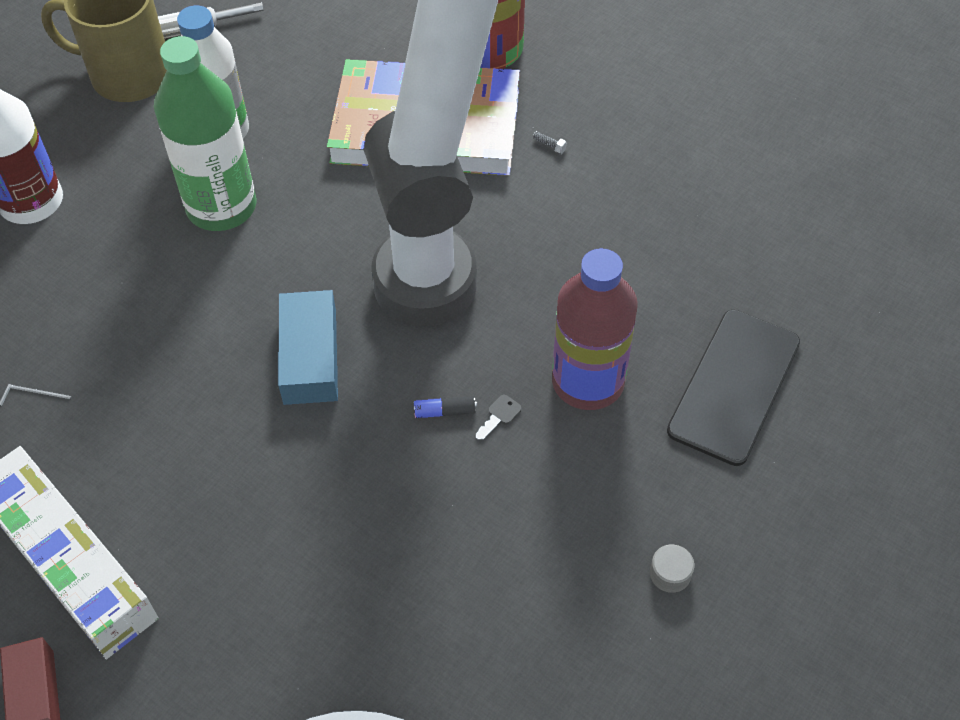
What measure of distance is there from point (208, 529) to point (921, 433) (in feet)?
1.89

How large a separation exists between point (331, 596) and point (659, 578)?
24.7cm

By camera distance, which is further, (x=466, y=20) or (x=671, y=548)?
(x=671, y=548)

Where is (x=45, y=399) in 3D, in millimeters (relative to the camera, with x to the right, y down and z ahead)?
(-362, 33, 1056)

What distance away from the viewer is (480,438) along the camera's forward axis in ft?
3.38

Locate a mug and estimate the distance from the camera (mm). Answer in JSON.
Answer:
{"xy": [115, 47], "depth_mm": 1186}

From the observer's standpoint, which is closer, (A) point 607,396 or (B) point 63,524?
(B) point 63,524

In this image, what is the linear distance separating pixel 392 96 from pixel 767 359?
1.436 feet

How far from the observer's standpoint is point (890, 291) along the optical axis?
1.11 metres

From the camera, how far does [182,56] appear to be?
3.316 feet

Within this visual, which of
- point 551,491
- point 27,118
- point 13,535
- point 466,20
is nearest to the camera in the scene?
point 466,20

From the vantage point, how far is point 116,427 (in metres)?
1.04

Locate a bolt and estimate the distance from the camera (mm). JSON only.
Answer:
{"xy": [551, 142], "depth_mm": 1199}

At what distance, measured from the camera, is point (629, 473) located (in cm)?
101.4

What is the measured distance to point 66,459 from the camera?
1024 mm

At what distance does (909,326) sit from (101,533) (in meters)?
0.69

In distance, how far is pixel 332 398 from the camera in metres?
1.05

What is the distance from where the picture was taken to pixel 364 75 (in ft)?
4.04

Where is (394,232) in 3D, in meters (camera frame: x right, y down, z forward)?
(-0.069, -0.103, 1.029)
